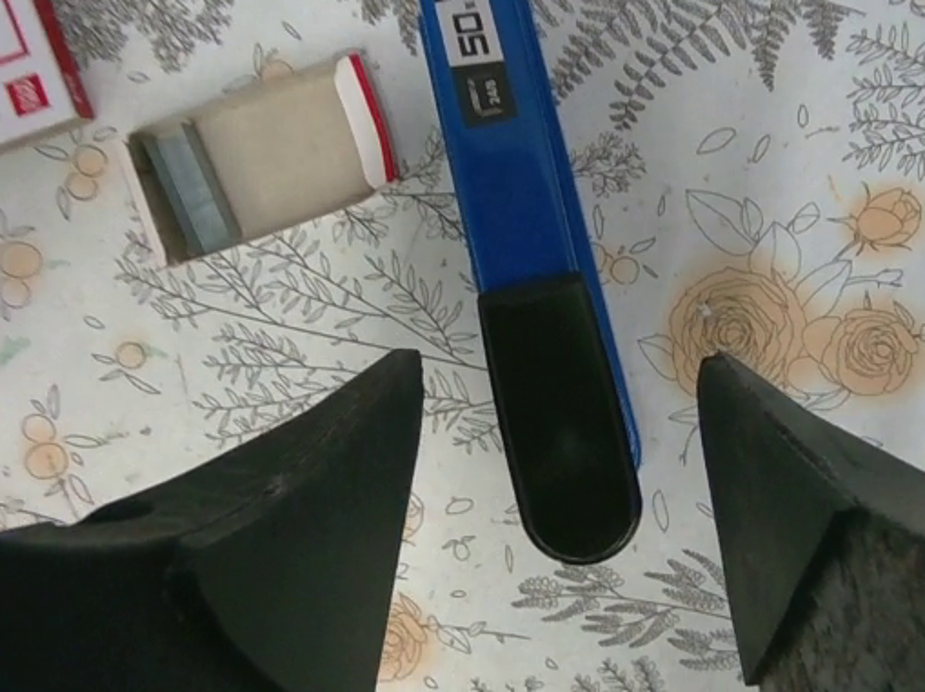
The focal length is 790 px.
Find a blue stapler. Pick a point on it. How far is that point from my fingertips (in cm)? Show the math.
Where the fingertips would meet: pixel (559, 369), depth: about 14.9 cm
Blue stapler: pixel (553, 362), depth: about 17.3 cm
Ahead = object depth - fingertip depth = 17.3 - 14.9 = 2.4 cm
Right of the fingertips: about -0.1 cm
Down from the fingertips: about 0.1 cm
Distance = sqrt(ahead^2 + right^2 + down^2) = sqrt(2.4^2 + (-0.1)^2 + 0.1^2) = 2.4 cm
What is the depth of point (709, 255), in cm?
23.1
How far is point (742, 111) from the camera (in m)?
0.228
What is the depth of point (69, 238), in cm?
23.0
